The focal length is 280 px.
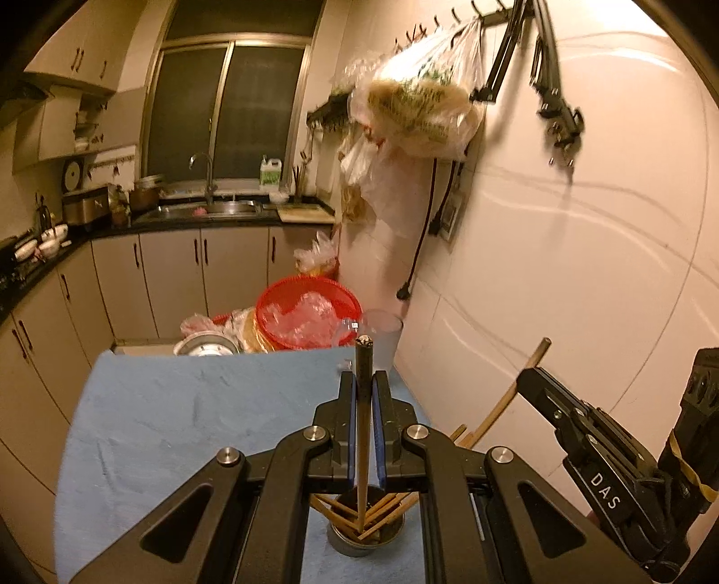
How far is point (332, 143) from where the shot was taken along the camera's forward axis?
4.446 ft

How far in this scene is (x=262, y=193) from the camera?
66.04 inches

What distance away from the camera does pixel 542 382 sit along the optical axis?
136 mm

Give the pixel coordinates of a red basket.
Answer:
(310, 310)

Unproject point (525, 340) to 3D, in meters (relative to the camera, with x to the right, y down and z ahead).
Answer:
(0.282, 0.055, 0.405)

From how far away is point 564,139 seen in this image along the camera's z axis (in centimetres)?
26.1

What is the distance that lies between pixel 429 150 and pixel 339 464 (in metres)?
0.551

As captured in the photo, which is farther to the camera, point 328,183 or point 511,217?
point 328,183

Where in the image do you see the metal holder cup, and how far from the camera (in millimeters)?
(365, 537), 229 millimeters

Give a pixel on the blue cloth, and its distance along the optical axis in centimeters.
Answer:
[180, 427], 36.3 centimeters

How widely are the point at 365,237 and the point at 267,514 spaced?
1.037 metres

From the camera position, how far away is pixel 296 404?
0.475 meters

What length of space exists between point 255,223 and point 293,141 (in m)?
0.768

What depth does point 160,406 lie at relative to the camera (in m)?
0.383

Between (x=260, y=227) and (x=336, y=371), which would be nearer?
(x=336, y=371)

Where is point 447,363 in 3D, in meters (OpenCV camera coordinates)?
(0.204, 0.127, 0.607)

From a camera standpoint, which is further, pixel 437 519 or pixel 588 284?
pixel 588 284

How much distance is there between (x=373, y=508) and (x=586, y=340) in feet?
1.185

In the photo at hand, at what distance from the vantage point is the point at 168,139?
1292 mm

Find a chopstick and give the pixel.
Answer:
[363,449]

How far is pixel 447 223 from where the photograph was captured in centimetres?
57.3
